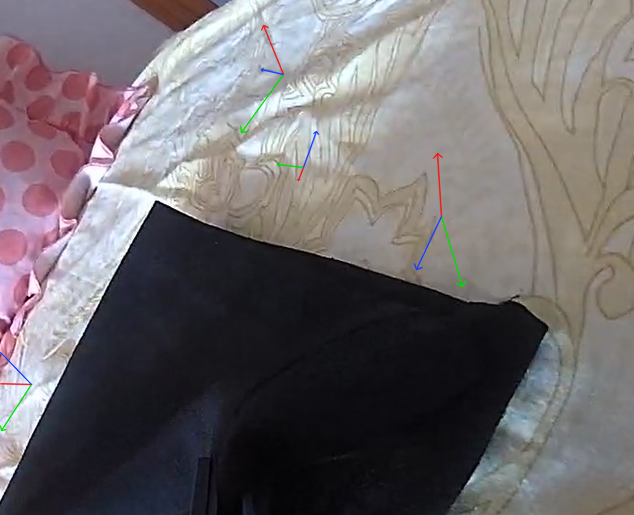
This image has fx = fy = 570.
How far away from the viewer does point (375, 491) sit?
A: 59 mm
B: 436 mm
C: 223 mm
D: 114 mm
D: 114 mm
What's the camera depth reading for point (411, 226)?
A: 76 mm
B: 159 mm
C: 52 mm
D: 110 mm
B: 159 mm
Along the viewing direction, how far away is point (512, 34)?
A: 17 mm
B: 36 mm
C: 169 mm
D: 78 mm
C: 169 mm
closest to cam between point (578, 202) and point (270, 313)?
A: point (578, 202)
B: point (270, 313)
A: point (578, 202)
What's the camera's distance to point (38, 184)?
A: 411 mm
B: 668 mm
A: 411 mm
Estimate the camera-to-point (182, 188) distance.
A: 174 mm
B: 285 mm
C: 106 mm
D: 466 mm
B: 285 mm
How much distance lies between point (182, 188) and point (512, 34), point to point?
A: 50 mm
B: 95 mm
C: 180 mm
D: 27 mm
C: 180 mm
